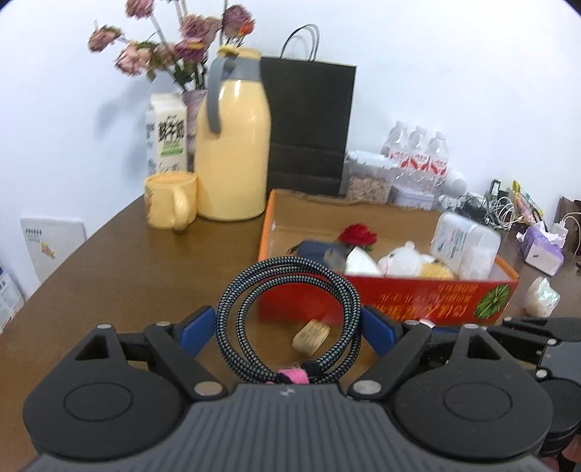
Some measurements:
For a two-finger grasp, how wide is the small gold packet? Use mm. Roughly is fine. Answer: roughly 24 mm
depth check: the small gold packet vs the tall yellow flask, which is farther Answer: the tall yellow flask
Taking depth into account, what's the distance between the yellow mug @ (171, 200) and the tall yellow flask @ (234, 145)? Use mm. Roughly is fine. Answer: roughly 137 mm
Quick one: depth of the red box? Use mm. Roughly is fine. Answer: roughly 250 mm
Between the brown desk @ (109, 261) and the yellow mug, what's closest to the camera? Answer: the brown desk
